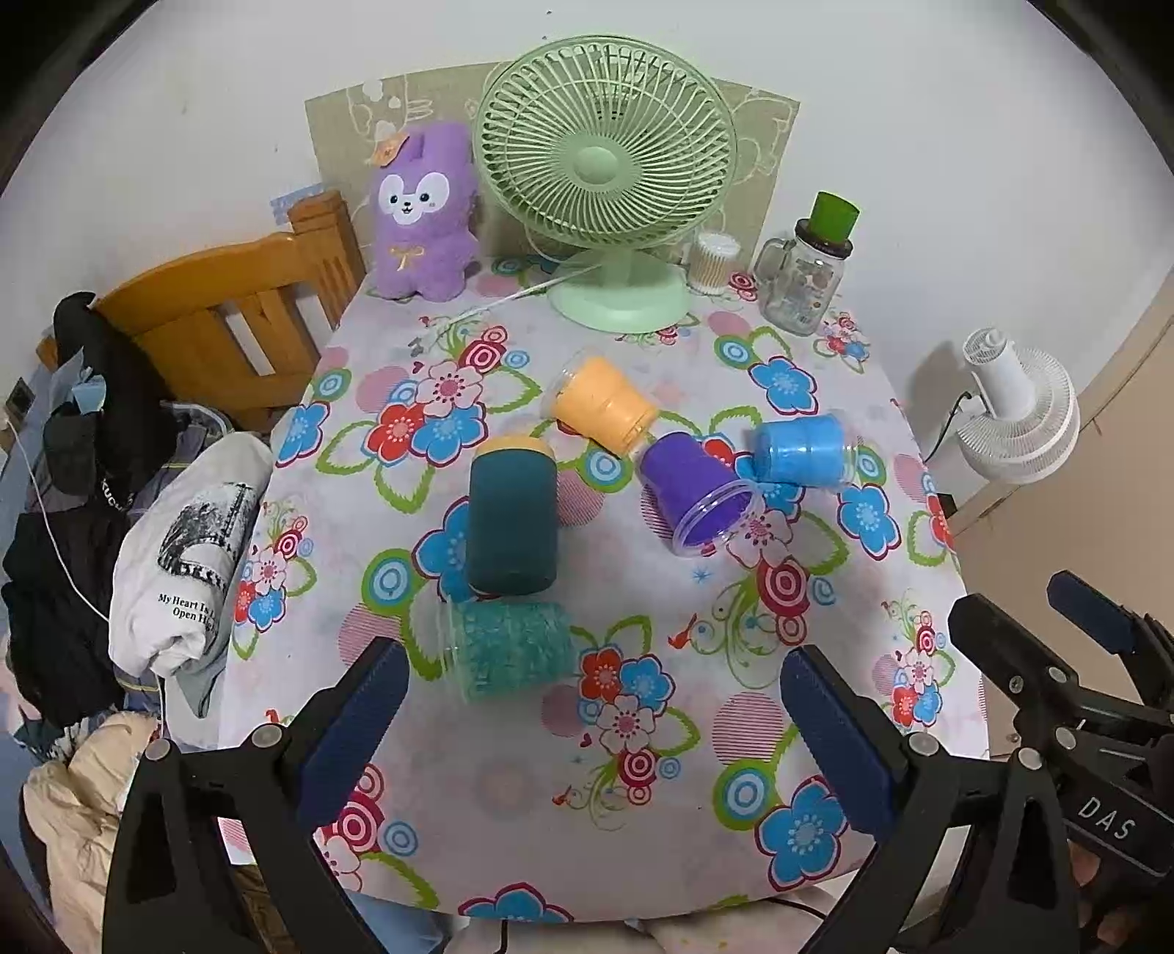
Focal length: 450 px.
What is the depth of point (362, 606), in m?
0.318
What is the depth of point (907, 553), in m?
0.367
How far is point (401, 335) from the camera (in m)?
0.461
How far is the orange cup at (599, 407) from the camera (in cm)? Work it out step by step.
Actual span ≈ 6.1 cm
Endpoints: (582, 435), (622, 373)
Span in the image = sqrt((622 - 582)^2 + (435 - 373)^2) = 74 px
Depth = focal length * actual span / span in the image = 450 * 6.1 / 74 = 37.1 cm
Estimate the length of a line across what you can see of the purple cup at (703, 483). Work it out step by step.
Actual span ≈ 6.1 cm
Endpoints: (657, 504), (733, 471)
Span in the image = sqrt((733 - 657)^2 + (504 - 471)^2) = 83 px
